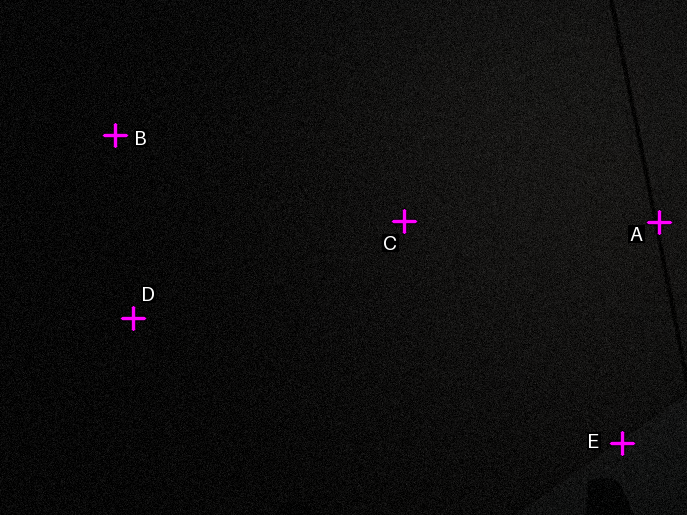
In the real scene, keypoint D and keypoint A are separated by 356 mm, point to point.
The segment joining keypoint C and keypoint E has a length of 240 mm.
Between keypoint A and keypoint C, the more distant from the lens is keypoint A.
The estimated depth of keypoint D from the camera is 322 mm.
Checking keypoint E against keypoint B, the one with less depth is keypoint B.
